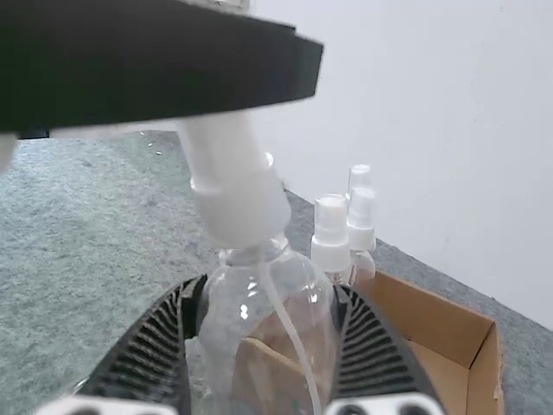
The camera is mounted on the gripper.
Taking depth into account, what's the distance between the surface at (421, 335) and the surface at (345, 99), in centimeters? roughly 31.0 cm
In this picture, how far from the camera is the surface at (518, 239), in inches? roughly 16.5 in
